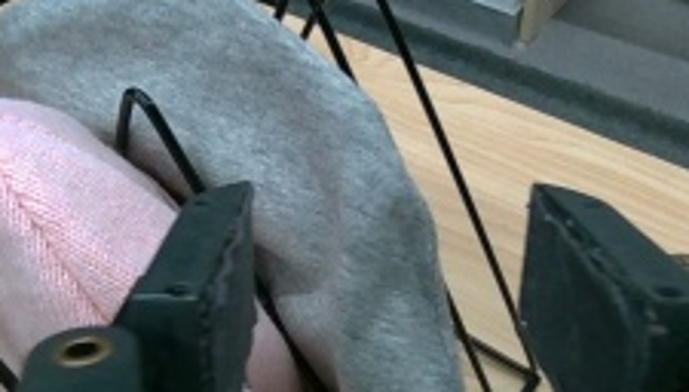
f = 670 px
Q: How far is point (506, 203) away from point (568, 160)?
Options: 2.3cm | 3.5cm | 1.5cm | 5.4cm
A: 5.4cm
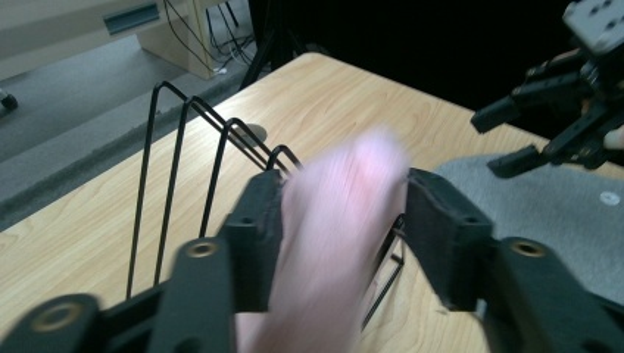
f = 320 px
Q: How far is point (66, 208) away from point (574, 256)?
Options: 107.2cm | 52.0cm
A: 52.0cm
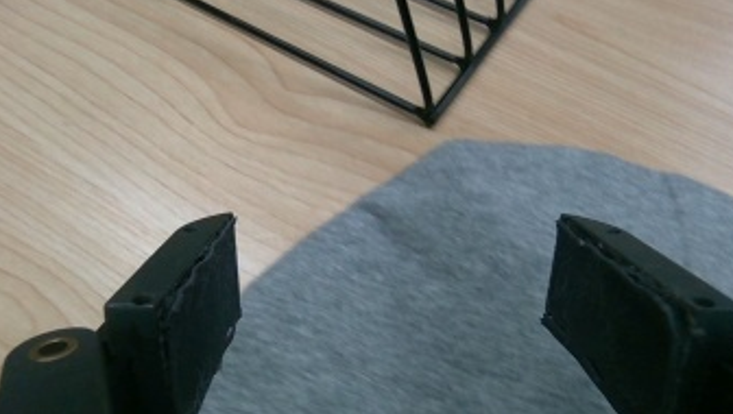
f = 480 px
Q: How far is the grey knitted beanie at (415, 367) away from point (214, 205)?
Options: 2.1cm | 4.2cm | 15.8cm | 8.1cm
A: 8.1cm
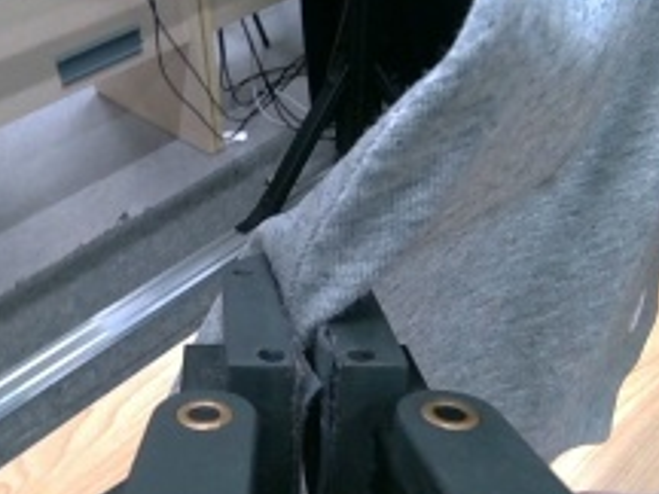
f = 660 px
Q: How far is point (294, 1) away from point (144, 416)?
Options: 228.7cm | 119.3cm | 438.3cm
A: 228.7cm
